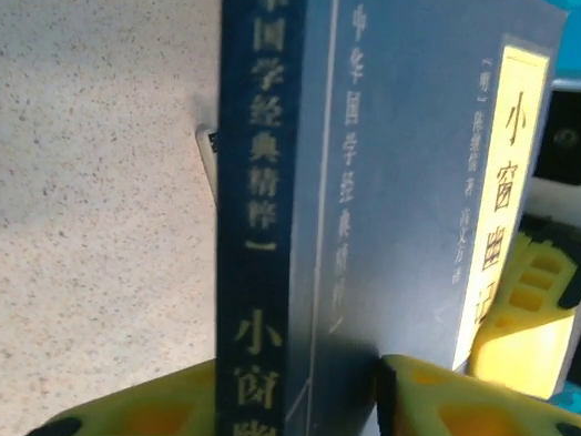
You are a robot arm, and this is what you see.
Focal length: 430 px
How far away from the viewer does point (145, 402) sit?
2.8 in

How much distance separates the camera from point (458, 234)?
4.2 in

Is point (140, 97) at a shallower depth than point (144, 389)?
no

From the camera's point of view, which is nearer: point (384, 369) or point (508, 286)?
point (384, 369)

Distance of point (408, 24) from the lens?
2.7 in

